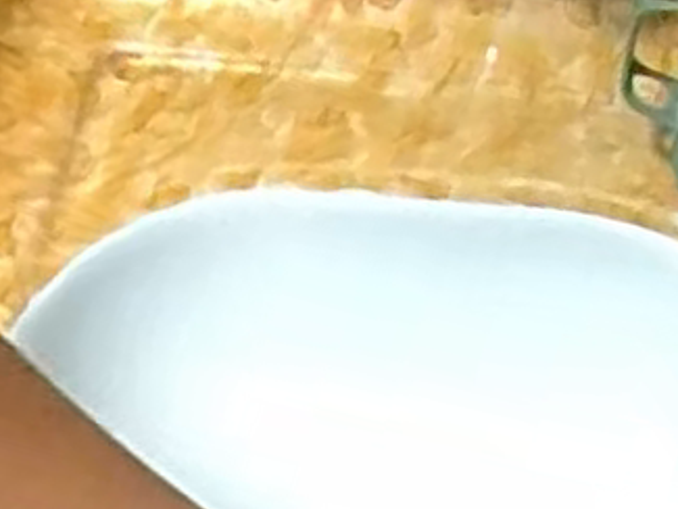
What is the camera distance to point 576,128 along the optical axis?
0.662 metres

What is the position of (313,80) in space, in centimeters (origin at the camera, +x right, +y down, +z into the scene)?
(-1.1, -8.3, 67.0)

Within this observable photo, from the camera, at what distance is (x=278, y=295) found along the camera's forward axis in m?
0.767

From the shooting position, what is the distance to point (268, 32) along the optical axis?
67.9 cm

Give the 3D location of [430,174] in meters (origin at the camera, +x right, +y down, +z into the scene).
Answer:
(0.043, -0.037, 0.645)

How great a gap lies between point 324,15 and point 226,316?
189 mm

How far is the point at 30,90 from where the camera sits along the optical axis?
62.2cm

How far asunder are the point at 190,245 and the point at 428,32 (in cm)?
18.1

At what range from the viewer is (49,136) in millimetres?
636

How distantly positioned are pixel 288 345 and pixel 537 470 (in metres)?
0.155

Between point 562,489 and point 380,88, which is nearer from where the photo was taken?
point 380,88

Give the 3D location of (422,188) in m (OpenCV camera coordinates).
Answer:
(0.039, -0.030, 0.641)

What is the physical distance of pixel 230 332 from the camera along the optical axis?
789 mm

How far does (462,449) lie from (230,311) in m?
0.150

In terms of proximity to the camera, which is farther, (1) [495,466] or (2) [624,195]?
(1) [495,466]

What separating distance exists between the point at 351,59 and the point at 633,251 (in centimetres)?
16.5

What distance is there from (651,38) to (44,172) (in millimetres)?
296

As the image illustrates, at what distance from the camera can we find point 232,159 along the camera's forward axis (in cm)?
64.3

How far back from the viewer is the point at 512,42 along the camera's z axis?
0.681 meters

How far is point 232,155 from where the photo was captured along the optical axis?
642 millimetres

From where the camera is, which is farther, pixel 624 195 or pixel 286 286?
pixel 286 286
